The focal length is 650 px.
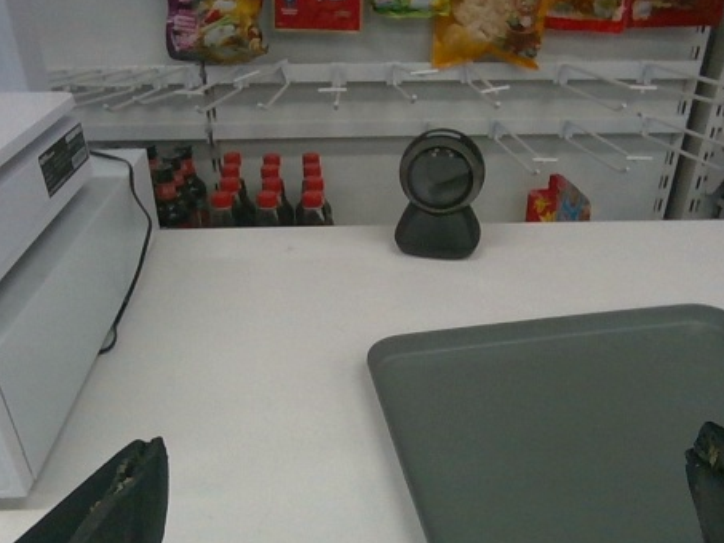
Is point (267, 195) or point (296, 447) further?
point (267, 195)

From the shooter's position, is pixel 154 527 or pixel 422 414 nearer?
pixel 154 527

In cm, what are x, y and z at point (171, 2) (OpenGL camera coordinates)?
(-29.6, 41.8, -103.2)

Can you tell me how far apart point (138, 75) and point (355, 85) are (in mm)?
361

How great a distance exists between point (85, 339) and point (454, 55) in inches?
32.00

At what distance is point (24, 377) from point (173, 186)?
2.307 feet

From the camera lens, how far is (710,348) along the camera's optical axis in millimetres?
550

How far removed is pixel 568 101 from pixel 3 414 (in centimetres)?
106.0

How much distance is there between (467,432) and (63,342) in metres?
0.29

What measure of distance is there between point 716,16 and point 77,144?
1.02 metres

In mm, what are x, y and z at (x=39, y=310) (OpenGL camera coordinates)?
(-210, -26, -421)

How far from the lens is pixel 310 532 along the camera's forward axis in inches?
14.98

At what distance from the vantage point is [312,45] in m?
1.10

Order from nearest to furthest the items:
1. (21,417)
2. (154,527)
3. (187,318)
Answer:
(154,527) → (21,417) → (187,318)

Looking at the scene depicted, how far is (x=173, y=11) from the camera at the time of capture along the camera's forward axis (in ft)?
3.40

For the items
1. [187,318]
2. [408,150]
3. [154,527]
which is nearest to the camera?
[154,527]

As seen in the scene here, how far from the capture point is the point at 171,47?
105.8 cm

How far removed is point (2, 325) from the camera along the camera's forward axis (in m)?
0.39

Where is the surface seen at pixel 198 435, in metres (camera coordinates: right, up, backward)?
(-0.117, -0.118, -0.459)

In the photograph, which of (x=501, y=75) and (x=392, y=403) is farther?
(x=501, y=75)

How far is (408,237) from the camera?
0.71 m

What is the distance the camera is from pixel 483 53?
1.09 meters

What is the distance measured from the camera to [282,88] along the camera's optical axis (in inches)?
44.39
